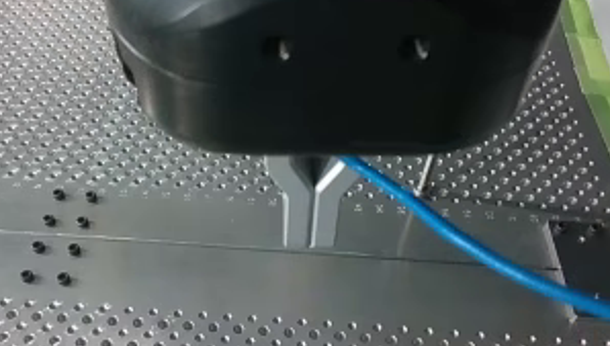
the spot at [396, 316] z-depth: 50 centimetres
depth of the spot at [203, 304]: 50 centimetres
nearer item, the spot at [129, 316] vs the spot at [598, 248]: The spot at [129, 316]
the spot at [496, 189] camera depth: 61 centimetres
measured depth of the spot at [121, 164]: 60 centimetres
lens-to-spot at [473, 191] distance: 60 centimetres
